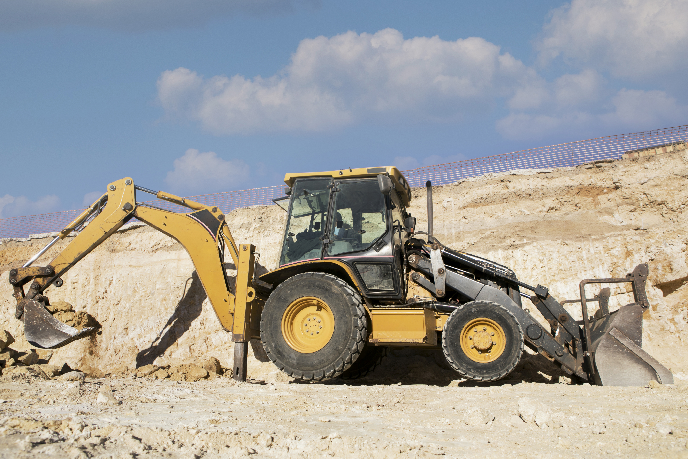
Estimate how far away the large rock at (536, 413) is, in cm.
341.6
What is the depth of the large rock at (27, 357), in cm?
669.1
